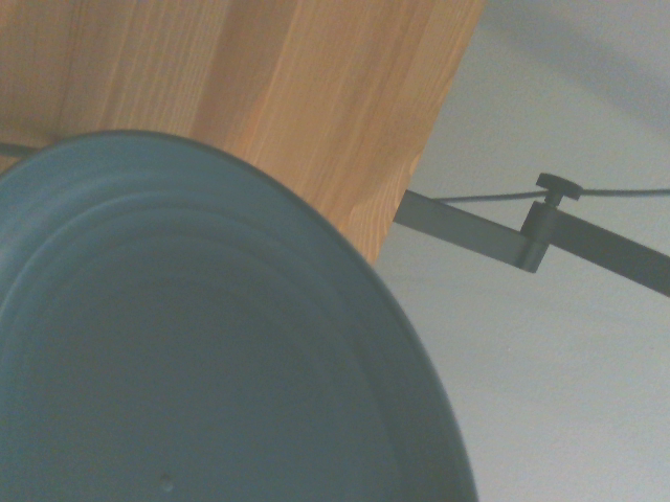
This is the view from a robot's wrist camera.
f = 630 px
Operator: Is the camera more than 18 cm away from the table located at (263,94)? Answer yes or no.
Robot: yes
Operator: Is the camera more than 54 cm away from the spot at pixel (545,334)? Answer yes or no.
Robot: yes
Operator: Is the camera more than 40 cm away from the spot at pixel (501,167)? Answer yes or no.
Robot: yes
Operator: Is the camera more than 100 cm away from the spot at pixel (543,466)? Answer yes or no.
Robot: no
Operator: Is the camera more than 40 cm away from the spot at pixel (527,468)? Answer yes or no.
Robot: yes
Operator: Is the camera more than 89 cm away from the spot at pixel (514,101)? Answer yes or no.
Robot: no
